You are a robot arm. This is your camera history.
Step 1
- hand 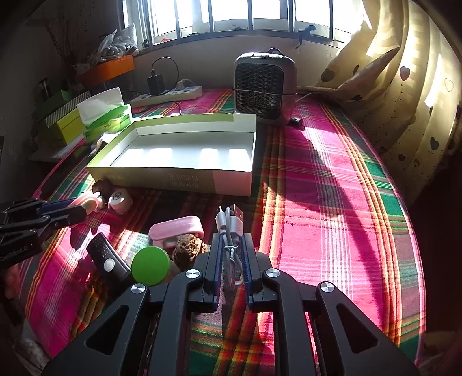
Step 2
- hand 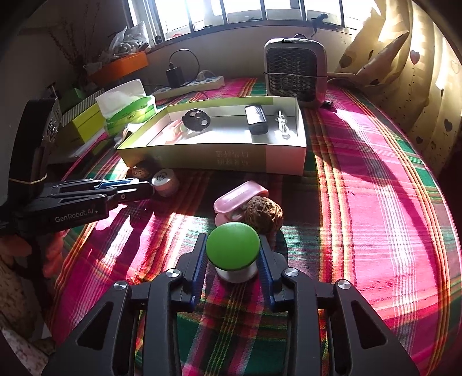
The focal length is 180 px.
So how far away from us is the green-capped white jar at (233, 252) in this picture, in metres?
It's 0.101 m away.
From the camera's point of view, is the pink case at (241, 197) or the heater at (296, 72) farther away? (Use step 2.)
The heater sits farther back.
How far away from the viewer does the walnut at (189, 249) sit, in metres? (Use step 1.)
Maybe 0.126 m.
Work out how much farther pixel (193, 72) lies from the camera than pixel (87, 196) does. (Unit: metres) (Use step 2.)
About 0.466 m further away.
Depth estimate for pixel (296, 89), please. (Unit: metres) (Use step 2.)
Approximately 0.257 m.
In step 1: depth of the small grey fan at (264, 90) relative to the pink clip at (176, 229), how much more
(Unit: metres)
The gap is 0.112 m.
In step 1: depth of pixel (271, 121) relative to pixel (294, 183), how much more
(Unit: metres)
by 0.087 m
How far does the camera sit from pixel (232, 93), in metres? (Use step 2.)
0.394 m.
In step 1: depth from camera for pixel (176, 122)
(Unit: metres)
Estimated at 0.294 m.
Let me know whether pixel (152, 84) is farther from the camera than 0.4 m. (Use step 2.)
yes
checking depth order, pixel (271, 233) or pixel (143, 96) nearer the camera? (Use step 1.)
Looks like pixel (271, 233).
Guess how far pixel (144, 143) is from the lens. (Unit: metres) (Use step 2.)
0.264 m or so.
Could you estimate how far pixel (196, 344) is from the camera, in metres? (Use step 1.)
It's roughly 0.096 m from the lens.
